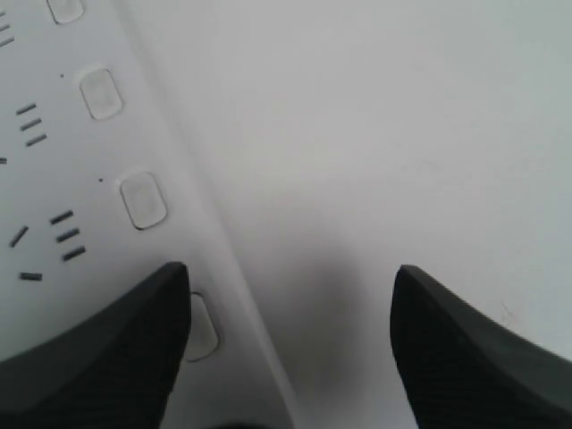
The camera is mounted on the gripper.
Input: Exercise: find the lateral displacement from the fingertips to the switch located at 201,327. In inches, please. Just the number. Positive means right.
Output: -1.0
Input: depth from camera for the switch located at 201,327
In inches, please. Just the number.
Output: 5.1
